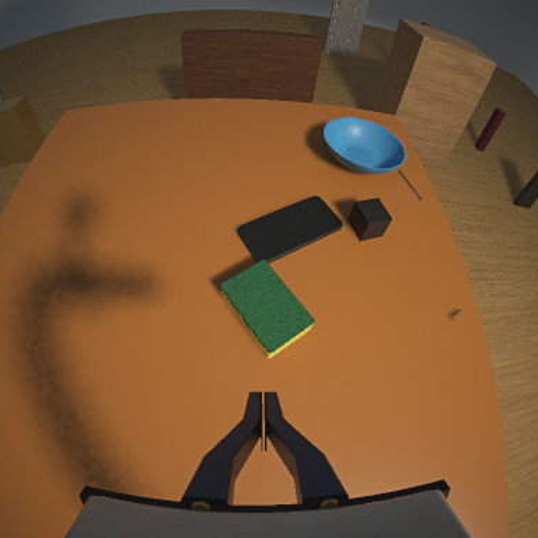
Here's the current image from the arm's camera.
(1) fingertips to the block at pixel <369, 219> under 20 cm? True or false?
Solution: false
(2) Find the gripper displacement, left-right and up-down in the camera view, that aligns it with the phone at pixel <289, 229>. I need it in centimetres. A rough figure will do.
Solution: right by 4 cm; up by 9 cm
(3) How far forward until the jaws are level with the sponge at pixel <266, 308>? I need it in centimetres. A rough figure will do.
Solution: 22 cm
(4) Work out how far the gripper fingertips are from point <14, 534>. I need it in centimetres. A rough figure will do.
Solution: 41 cm
